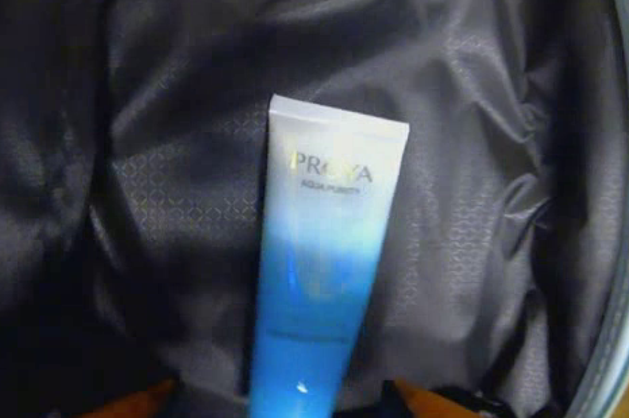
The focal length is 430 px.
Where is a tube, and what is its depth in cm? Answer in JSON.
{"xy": [319, 290], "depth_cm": 13.6}
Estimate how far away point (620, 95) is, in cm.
12.5
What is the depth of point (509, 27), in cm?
15.5
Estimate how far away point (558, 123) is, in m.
0.152
